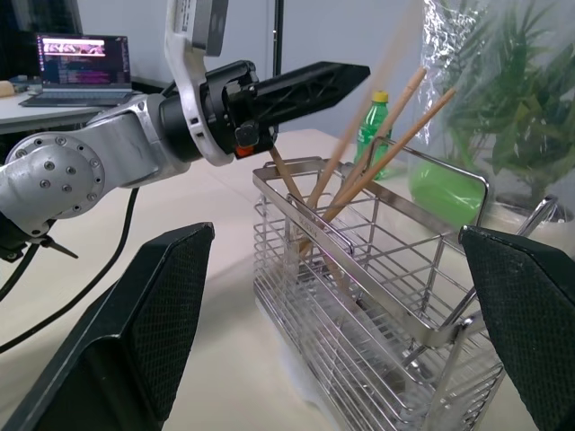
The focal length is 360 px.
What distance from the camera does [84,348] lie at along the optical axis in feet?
0.179

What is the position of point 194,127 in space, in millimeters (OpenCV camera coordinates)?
(-57, -55, 227)

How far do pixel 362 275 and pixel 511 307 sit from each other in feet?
0.406

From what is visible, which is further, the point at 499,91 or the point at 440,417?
the point at 499,91

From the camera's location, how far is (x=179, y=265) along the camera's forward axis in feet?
0.254

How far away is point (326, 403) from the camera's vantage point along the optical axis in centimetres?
26.3

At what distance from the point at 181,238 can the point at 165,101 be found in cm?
19.0

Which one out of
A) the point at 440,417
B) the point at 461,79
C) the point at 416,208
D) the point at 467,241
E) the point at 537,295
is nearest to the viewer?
the point at 537,295

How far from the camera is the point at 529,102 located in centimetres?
34.4

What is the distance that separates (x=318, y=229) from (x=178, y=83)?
128 mm

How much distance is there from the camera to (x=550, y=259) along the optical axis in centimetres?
7.1

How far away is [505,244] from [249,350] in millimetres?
266

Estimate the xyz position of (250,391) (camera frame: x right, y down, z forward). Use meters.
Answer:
(-0.027, 0.137, 0.273)

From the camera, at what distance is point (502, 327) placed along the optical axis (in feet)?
0.267

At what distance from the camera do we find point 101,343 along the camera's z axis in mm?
56

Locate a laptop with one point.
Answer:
(82, 58)

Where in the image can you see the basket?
(359, 297)

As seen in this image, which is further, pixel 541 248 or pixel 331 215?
pixel 331 215

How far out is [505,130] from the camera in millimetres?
354
